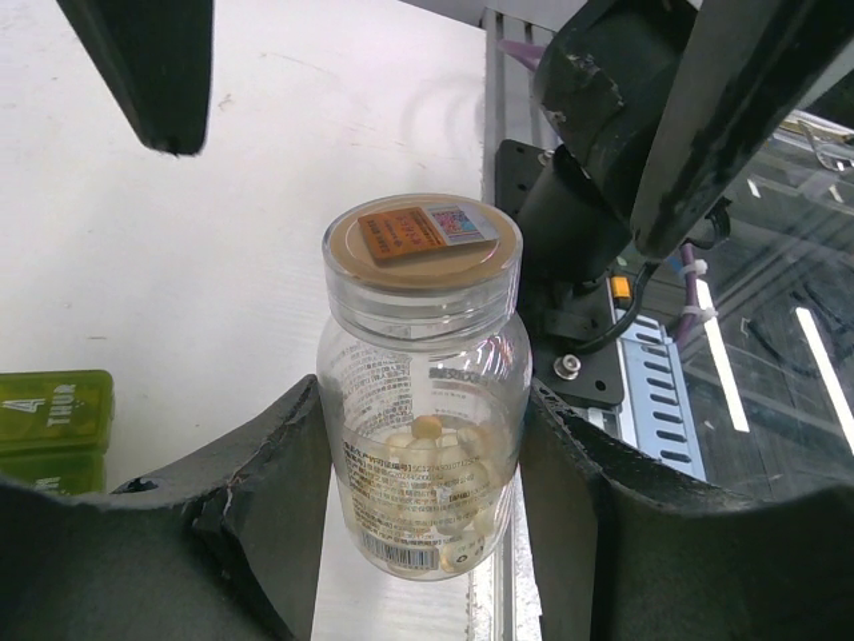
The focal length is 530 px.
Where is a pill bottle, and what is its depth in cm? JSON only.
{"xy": [424, 350], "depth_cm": 9.9}
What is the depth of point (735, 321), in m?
0.345
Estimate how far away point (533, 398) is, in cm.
12.4
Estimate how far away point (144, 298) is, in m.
0.231
